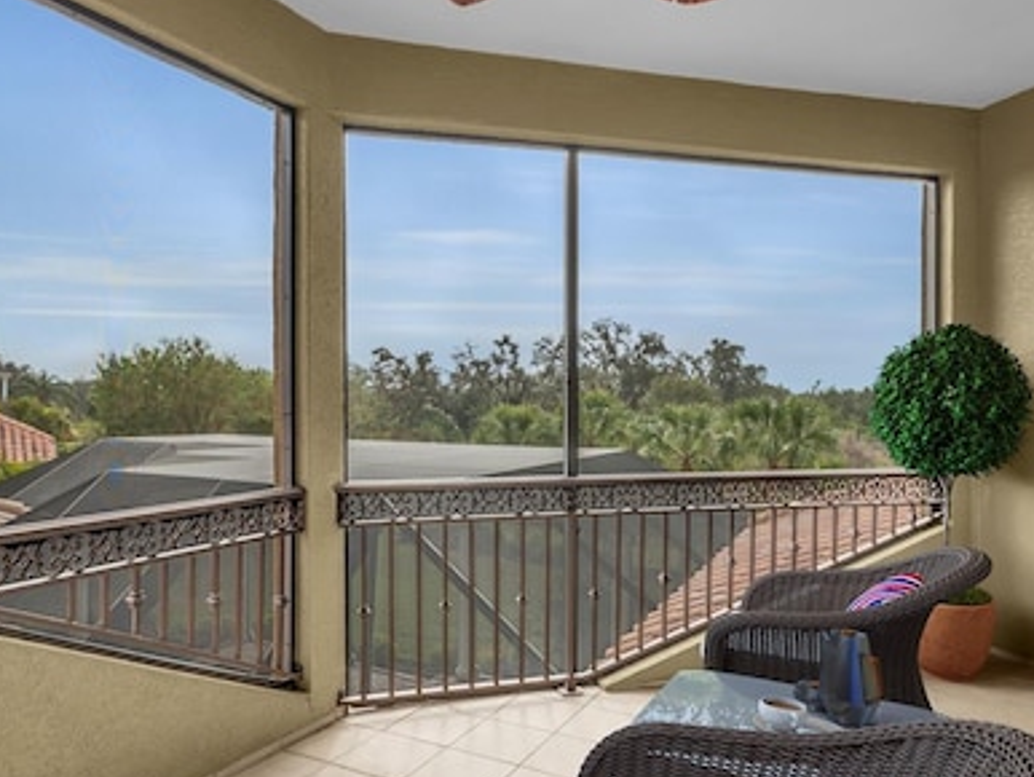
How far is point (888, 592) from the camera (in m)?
2.273
